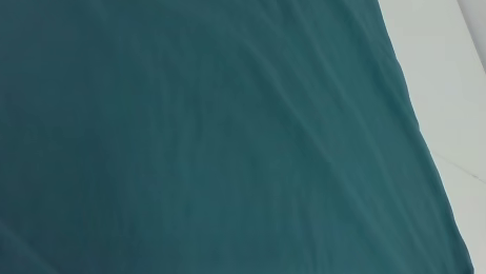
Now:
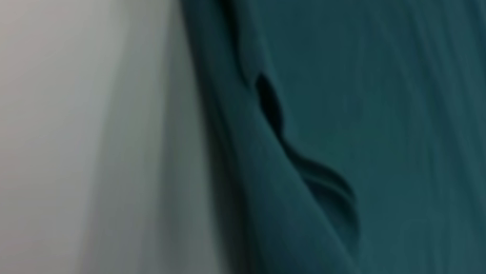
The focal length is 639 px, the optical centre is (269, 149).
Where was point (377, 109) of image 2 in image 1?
[217, 199]
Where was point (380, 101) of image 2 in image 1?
[222, 187]
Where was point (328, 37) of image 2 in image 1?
[133, 149]
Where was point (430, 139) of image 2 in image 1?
[301, 195]
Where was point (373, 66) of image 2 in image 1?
[208, 151]
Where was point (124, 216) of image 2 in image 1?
out of view
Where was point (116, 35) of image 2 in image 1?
out of view
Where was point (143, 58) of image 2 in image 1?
out of view
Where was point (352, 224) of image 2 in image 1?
out of view
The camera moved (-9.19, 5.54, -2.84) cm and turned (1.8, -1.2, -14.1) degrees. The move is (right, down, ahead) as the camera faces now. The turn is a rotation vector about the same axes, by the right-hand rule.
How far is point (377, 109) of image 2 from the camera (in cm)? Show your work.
In image 1: (217, 199)
Lens distortion: small
Without the rotation = (217, 199) rotated by (-1.8, 1.2, 14.1) degrees = (217, 206)
Shift in x = 217 - 377 = -160 px
Pixels from centre = 217 - 269 = -52 px
Depth = (focal length · move right - pixels from centre · move ahead) / shift = (639 · (-9.19) - (-52) · (-2.84)) / (-160) = (-5872.41 - 147.68) / (-160) = -6020.09 / (-160) = 37.6 cm
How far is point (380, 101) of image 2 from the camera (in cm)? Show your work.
In image 1: (222, 187)
Lens distortion: small
Without the rotation = (222, 187) rotated by (-1.8, 1.2, 14.1) degrees = (225, 196)
Shift in x = 225 - 380 = -155 px
Pixels from centre = 225 - 269 = -44 px
Depth = (focal length · move right - pixels from centre · move ahead) / shift = (639 · (-9.19) - (-44) · (-2.84)) / (-155) = (-5872.41 - 124.96) / (-155) = -5997.37 / (-155) = 38.7 cm
